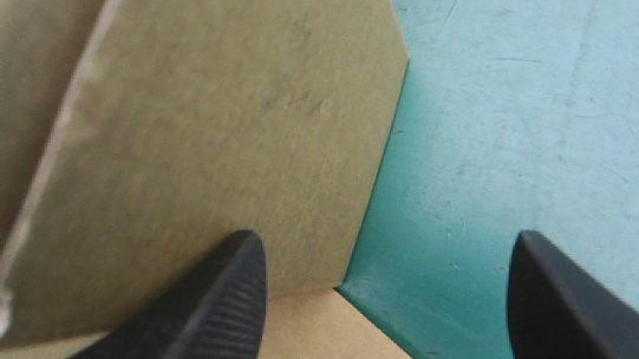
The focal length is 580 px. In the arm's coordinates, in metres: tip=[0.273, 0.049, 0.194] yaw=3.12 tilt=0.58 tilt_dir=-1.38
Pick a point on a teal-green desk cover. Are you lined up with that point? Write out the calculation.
Teal-green desk cover: pixel (591, 40)
Going straight down, the gripper lands at: (417, 258)
Error right in the image ≈ 0.072 m
Error up in the image ≈ 0.092 m
Image right, in the arm's axes = (cos(yaw), sin(yaw)) = (cos(3.12), sin(3.12)) = (-1.000, 0.022)
Image up, in the arm's axes = (-sin(yaw), cos(yaw)) = (-0.022, -1.000)
Move = error right * image right + error up * image up = 0.072 * (-1.000, 0.022) + 0.092 * (-0.022, -1.000) = (-0.074, -0.090) m
Target = tip + move = (0.273, 0.049) + (-0.074, -0.090) = (0.199, -0.041) m
Length of the move = sqrt((-0.074)^2 + (-0.090)^2) = 0.117 m
Lined up (within 0.02 m)? 0.117 >= 0.02, so no
